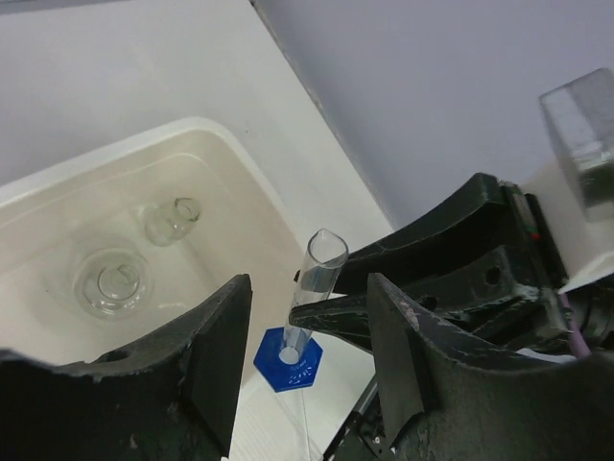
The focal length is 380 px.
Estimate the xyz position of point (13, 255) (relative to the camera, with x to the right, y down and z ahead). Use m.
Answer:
(-0.282, 0.025, 0.349)

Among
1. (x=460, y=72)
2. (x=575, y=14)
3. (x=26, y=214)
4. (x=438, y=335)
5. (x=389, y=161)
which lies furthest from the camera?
(x=389, y=161)

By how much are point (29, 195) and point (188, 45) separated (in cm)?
41.9

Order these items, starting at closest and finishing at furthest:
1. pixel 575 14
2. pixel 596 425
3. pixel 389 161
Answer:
pixel 596 425 < pixel 575 14 < pixel 389 161

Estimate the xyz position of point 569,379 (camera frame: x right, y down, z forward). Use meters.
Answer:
(0.026, 0.015, 0.037)

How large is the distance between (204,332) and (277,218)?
30.3 centimetres

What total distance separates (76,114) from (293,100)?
0.361 m

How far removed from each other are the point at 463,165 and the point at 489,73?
164 millimetres

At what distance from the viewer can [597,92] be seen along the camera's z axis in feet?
0.426

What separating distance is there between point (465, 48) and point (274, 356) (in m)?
0.558

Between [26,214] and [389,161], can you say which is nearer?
[26,214]

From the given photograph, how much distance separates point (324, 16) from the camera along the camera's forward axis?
69.1 centimetres

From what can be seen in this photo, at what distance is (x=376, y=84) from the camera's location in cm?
70.4

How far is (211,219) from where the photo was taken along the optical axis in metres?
0.447

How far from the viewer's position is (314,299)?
0.203 meters

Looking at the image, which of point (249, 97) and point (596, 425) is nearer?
point (596, 425)

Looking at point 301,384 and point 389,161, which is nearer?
point 301,384

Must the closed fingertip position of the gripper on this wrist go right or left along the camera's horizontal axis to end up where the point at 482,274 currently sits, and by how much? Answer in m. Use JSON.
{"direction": "right", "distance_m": 0.074}

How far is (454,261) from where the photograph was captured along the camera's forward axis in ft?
0.655

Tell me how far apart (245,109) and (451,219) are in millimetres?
506

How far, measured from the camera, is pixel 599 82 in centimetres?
13.2

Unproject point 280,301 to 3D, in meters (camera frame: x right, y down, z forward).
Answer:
(-0.037, 0.080, 0.423)

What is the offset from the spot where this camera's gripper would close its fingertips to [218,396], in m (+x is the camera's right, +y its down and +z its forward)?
(-0.022, 0.023, -0.054)

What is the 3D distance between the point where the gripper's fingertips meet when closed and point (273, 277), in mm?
286

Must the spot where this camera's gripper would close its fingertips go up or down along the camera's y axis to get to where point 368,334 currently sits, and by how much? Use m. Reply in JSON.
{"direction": "down", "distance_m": 0.039}

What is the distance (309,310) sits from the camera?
0.205 m

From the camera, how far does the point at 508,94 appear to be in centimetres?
58.5
